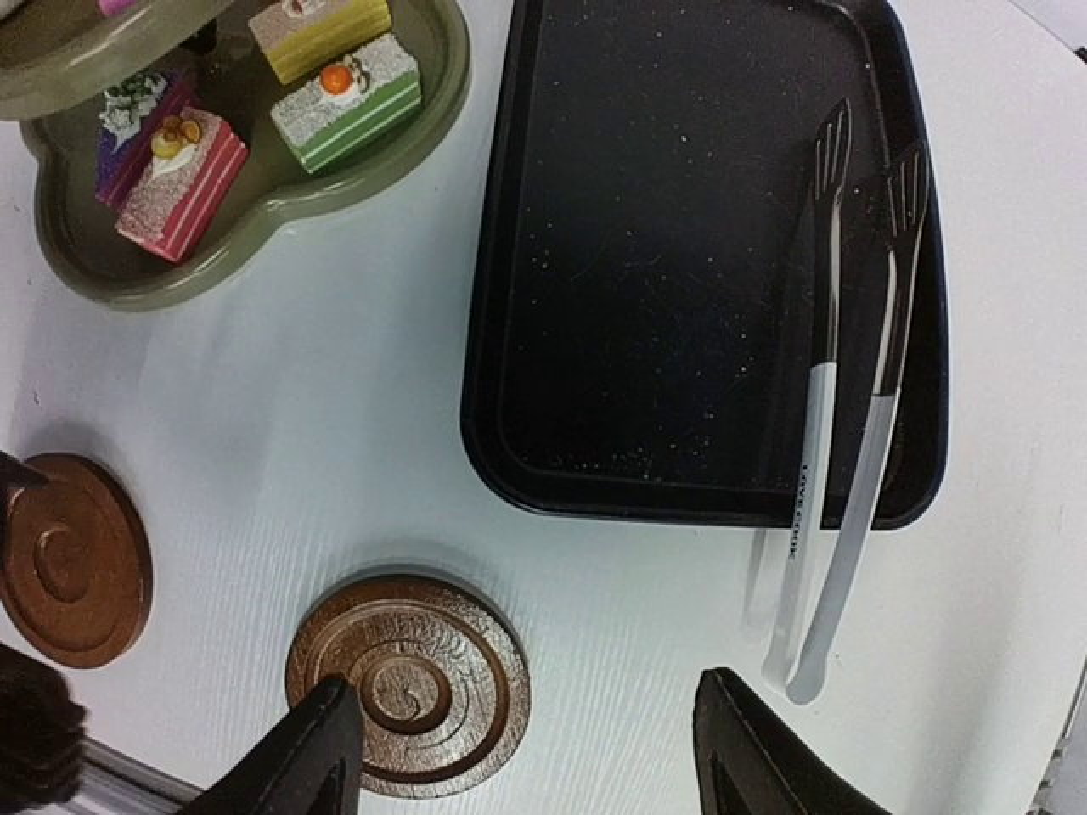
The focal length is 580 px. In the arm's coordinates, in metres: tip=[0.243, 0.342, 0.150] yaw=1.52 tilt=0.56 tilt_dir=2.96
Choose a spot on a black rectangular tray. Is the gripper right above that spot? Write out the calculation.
Black rectangular tray: at (680, 255)
Going straight down, the gripper lands at: (502, 562)
Offset right in the image ≈ 0.086 m
Offset up in the image ≈ 0.138 m
Image right, in the arm's axes = (cos(yaw), sin(yaw)) = (cos(1.52), sin(1.52)) = (0.051, 0.999)
Image up, in the arm's axes = (-sin(yaw), cos(yaw)) = (-0.999, 0.051)
Move = offset right × image right + offset up × image up = 0.086 × (0.051, 0.999) + 0.138 × (-0.999, 0.051) = (-0.133, 0.093) m
Goal = tip + move = (0.243, 0.342) + (-0.133, 0.093) = (0.110, 0.435) m
Length of the move = √((-0.133)² + 0.093²) = 0.162 m
Lined up (within 0.02 m)? 0.162 ≥ 0.02, so no
